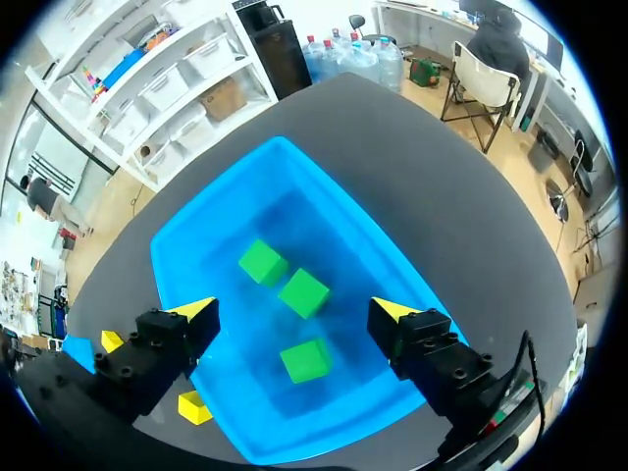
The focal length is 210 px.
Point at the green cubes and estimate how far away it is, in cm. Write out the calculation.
Location: (302, 292)
Edges: (292, 309), (316, 279)
Size in pixels = sqrt((316 - 292)**2 + (309 - 279)**2) = 38 px
Real size ~ 3.0 cm
Distance = focal length * real size / size in pixels = 210 * 3.0 / 38 = 16.6 cm
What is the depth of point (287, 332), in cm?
17.3
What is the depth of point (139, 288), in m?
0.251
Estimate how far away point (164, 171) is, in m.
1.183
